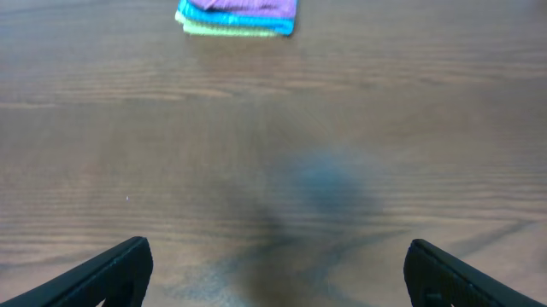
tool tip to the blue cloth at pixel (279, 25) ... 0.356 m.
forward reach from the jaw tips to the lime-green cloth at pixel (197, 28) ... 0.369 m.
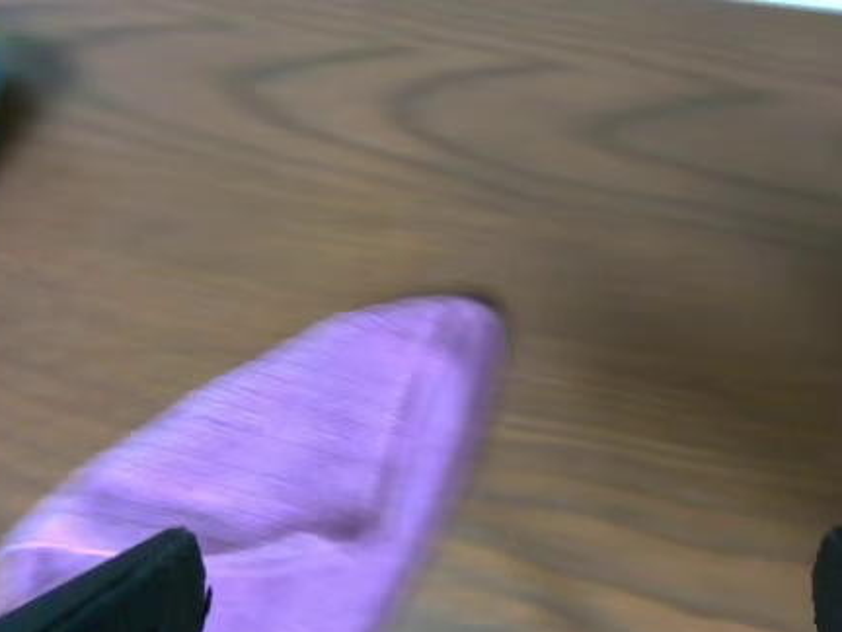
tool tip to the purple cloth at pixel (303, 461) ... 0.192 m.
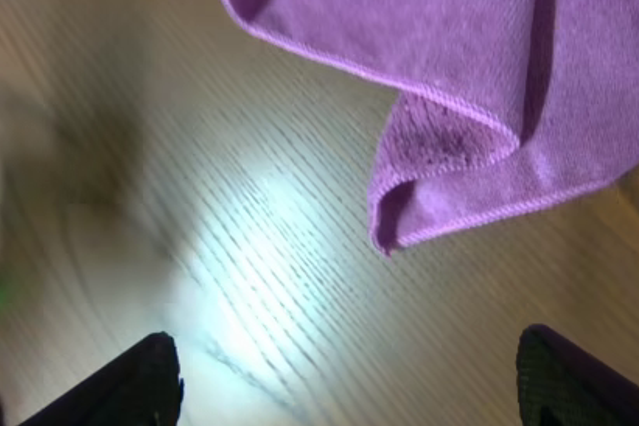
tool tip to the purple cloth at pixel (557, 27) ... 0.182 m.
